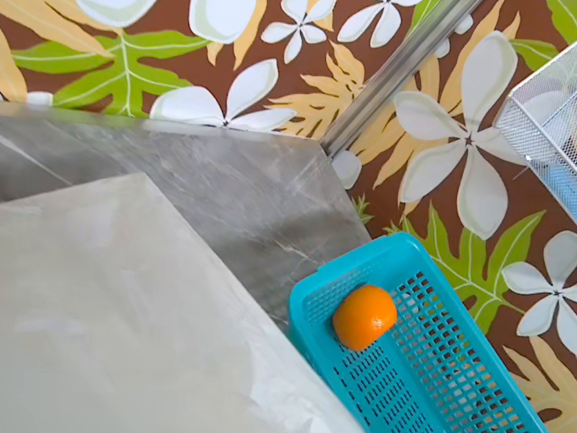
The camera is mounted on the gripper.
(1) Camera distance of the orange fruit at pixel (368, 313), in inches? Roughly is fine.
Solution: The camera is separated from the orange fruit at pixel (368, 313) by 20 inches.
